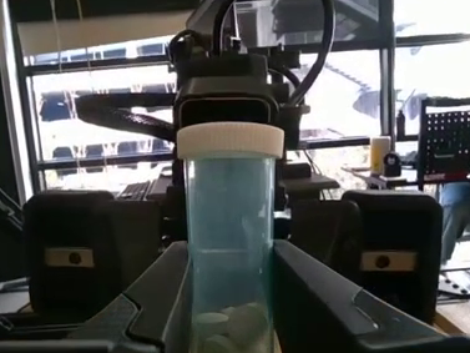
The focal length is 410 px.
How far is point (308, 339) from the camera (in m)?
0.076
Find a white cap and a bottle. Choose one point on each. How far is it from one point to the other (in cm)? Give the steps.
White cap: pixel (205, 139), depth ≈ 9.7 cm
Bottle: pixel (230, 151), depth ≈ 9.6 cm
Offset across the image ≈ 0.7 cm
Depth offset = 9.7 − 9.6 = 0.1 cm
Straight-line distance = √(offset across the image² + depth offset²) = √(0.7² + 0.1²) = 0.7 cm
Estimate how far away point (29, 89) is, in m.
3.482
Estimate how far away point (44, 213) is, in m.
0.194
